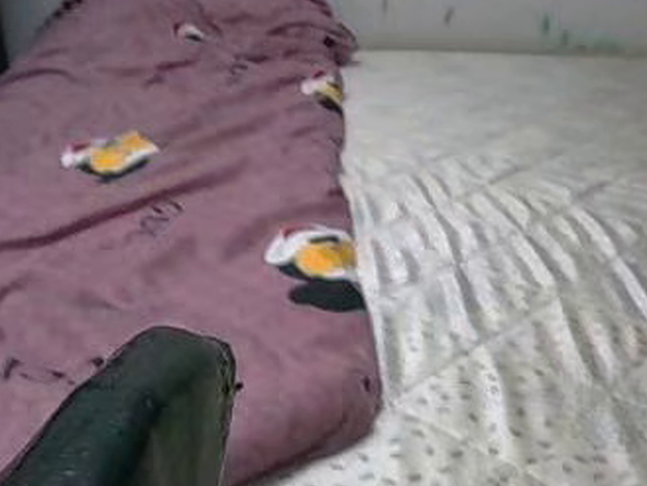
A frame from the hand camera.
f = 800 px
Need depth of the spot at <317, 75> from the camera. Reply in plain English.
Roughly 110.3 centimeters from the viewpoint.

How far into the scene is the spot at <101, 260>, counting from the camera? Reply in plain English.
Looks like 59.9 centimeters.

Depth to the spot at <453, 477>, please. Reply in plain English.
40.7 centimeters from the camera.

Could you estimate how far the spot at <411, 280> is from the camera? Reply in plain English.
Roughly 62.3 centimeters.

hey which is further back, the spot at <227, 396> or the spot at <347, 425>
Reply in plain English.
The spot at <347, 425> is deeper.

